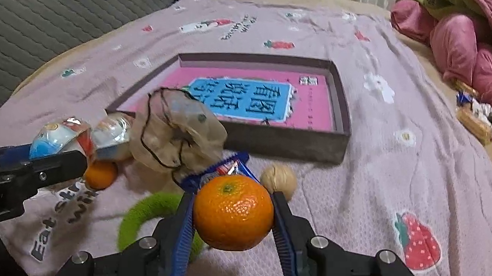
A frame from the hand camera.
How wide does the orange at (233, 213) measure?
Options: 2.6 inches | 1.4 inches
1.4 inches
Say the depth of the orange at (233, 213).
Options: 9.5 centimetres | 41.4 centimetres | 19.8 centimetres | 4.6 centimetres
9.5 centimetres
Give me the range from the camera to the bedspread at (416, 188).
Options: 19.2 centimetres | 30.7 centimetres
19.2 centimetres
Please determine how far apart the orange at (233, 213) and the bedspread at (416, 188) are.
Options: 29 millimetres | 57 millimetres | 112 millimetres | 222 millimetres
222 millimetres
